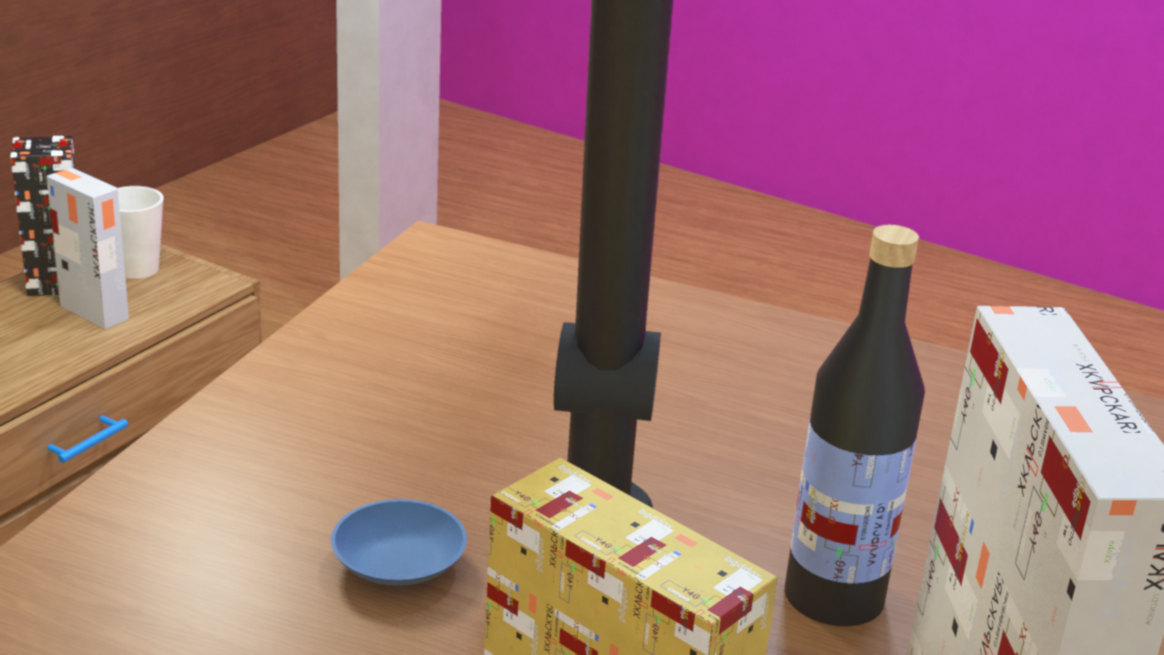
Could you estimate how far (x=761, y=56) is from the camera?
13.204 feet

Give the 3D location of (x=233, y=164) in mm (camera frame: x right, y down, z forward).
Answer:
(-896, -418, 4123)

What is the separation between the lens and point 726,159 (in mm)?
4193

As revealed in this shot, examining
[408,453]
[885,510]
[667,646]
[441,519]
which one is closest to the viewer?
[667,646]

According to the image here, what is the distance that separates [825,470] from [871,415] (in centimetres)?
6.0

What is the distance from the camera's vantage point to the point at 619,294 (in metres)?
1.11

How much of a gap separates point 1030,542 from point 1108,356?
275.0cm

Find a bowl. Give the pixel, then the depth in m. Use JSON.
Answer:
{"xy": [398, 541], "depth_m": 1.232}

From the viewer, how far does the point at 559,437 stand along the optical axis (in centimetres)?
138.3

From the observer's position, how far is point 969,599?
1.00m

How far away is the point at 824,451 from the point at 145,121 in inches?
120.42

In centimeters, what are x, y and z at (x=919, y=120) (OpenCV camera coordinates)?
(81.3, -49.7, 386.1)

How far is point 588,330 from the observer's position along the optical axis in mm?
1140

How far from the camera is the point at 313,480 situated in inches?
51.36

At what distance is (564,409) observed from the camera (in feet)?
3.87

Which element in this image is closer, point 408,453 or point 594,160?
point 594,160

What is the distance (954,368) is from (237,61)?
114.95 inches

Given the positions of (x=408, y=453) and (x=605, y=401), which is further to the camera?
(x=408, y=453)
